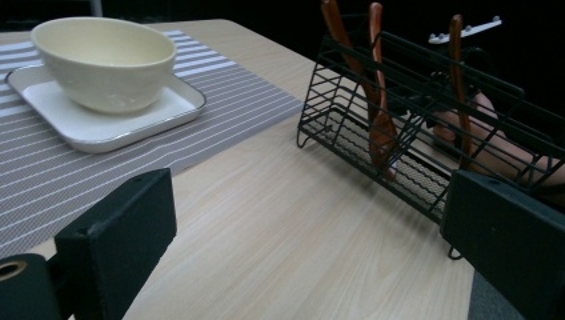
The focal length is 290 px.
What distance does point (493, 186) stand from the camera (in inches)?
3.11

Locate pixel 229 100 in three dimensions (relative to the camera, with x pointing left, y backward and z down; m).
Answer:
(0.070, -0.383, -0.079)

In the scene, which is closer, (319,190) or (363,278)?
(363,278)

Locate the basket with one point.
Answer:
(412, 100)

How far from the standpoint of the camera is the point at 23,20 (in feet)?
6.120

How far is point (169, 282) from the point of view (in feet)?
0.617

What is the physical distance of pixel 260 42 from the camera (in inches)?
23.41

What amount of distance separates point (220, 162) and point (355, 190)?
0.143 meters

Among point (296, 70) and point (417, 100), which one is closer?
point (417, 100)

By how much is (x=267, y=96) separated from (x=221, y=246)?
255mm

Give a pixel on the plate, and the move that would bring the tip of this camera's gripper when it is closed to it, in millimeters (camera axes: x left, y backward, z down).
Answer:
[100,131], offset (184, -162, -35)

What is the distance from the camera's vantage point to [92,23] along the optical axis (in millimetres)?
308

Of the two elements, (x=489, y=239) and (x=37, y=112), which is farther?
(x=37, y=112)

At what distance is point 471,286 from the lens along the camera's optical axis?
0.806ft

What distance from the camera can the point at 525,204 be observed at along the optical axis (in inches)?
2.70

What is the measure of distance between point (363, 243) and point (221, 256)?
0.122m

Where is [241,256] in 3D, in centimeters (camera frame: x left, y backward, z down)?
(3.0, -21.4, 7.1)

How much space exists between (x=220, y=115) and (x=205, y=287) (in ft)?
0.701

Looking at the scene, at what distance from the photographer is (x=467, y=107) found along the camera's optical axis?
20.8cm
